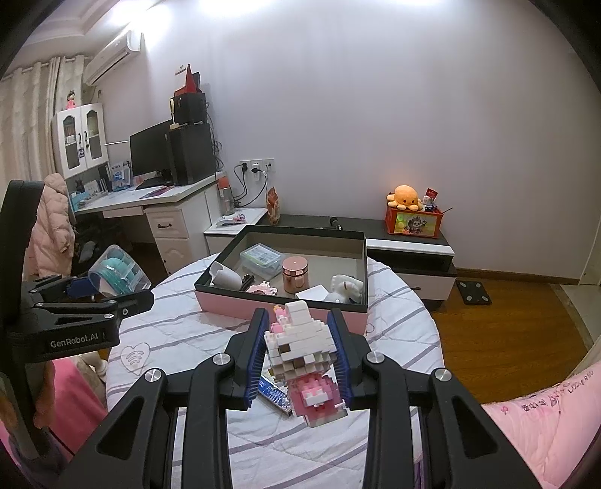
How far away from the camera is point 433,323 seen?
12.91 inches

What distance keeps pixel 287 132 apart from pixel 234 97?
1.452 ft

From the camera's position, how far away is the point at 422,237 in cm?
122.0

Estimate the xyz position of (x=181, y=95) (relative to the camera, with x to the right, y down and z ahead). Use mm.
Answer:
(-679, -959, 996)

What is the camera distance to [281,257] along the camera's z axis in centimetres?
45.6

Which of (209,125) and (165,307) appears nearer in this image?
(165,307)

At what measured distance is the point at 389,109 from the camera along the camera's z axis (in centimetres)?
107.2

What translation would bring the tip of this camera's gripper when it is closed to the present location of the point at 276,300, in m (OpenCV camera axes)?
(-0.029, 0.025, 0.199)

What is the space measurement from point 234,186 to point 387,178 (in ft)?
3.38

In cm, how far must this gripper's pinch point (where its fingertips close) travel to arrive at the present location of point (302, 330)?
3.4

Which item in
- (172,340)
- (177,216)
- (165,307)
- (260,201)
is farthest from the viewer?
(260,201)

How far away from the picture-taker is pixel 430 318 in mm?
340

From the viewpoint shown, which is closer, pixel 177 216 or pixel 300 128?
pixel 177 216

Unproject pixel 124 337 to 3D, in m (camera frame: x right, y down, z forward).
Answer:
(-0.308, 0.144, 0.314)

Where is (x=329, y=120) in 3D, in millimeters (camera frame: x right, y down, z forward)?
(197, -815, 1194)

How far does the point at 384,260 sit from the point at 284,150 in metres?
0.90

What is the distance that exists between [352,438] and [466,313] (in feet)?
4.68

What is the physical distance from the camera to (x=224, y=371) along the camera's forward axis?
7.1 centimetres

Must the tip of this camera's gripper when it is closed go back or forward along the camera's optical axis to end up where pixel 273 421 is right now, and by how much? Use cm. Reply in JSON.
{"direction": "forward", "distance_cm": 8.8}

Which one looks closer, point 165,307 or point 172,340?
point 172,340

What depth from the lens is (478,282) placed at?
1.37 meters

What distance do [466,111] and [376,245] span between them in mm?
1074

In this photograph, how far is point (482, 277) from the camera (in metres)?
1.42

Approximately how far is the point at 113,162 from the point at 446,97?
2865 millimetres

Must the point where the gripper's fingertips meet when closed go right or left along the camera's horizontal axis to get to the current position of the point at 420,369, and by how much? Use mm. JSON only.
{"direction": "right", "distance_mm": 167}

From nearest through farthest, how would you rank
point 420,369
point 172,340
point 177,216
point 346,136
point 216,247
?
point 420,369, point 172,340, point 177,216, point 346,136, point 216,247

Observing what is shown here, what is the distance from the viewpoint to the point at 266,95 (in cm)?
117.3
